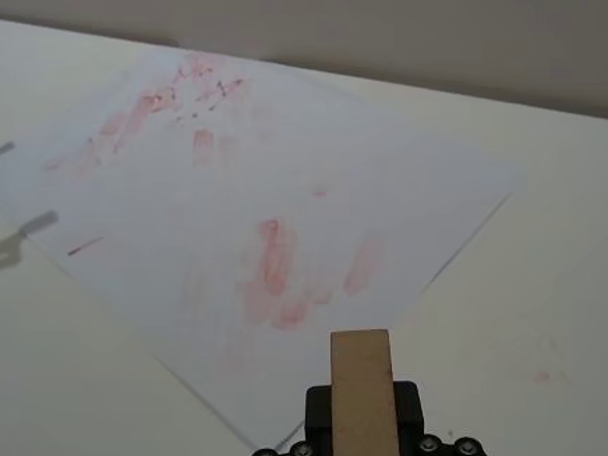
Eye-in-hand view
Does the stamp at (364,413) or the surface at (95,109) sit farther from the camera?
the surface at (95,109)

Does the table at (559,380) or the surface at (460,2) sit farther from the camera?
the surface at (460,2)

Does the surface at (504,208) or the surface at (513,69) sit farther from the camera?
the surface at (513,69)

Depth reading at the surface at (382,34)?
352 millimeters

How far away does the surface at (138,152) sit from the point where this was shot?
355 millimeters

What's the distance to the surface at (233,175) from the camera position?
332 millimeters

